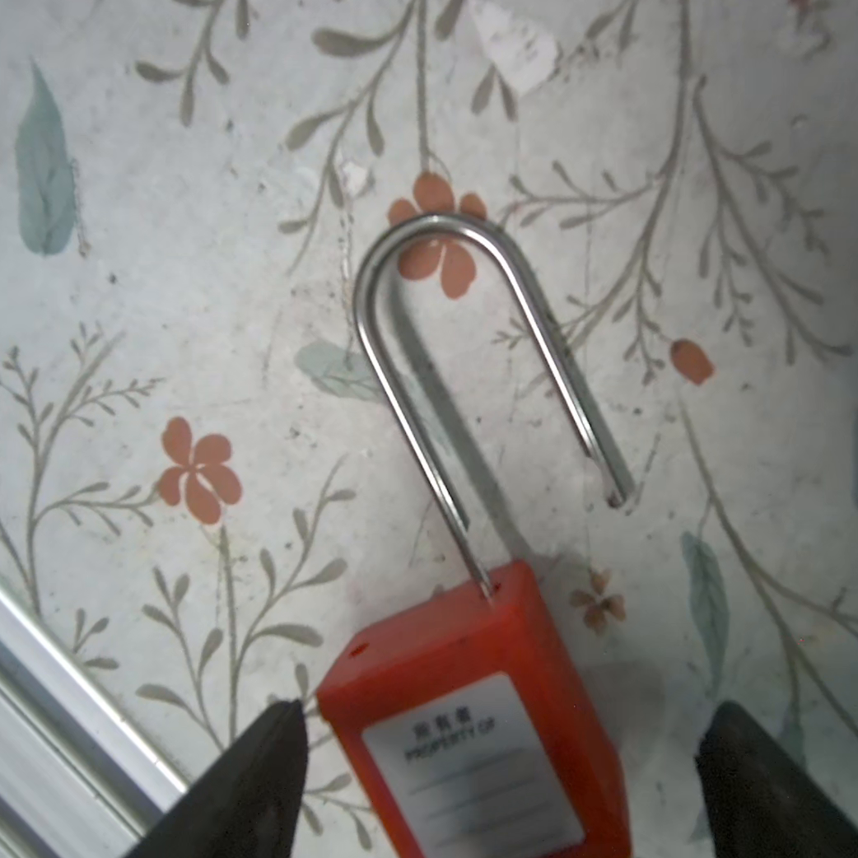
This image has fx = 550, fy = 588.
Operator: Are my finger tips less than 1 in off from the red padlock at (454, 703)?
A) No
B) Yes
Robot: B)
